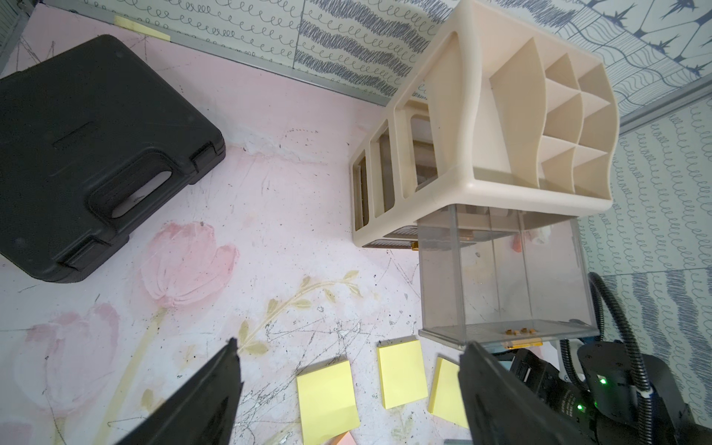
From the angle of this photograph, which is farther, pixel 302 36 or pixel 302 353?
pixel 302 36

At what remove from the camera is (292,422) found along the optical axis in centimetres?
32.8

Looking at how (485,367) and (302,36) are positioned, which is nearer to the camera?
(485,367)

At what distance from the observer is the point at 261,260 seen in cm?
36.6

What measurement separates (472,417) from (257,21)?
0.535m

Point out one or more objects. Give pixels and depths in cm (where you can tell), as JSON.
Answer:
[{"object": "top drawer", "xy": [481, 276]}, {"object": "black case", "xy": [96, 134], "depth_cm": 28.0}]

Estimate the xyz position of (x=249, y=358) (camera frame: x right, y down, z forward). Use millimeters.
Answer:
(-133, 175, 329)

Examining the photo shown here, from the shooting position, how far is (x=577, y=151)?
25.9 centimetres

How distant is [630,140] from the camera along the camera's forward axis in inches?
24.79

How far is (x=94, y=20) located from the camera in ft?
1.220

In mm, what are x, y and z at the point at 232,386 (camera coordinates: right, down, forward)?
(-42, 56, 89)

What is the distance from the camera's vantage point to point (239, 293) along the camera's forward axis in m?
0.345

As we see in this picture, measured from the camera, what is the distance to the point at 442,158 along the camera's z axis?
0.757 feet

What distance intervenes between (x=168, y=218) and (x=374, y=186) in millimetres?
285

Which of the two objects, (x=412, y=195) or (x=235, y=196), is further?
(x=235, y=196)

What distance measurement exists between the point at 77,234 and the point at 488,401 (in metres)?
0.366

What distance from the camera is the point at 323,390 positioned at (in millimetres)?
341

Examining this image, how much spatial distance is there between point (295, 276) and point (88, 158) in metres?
0.270
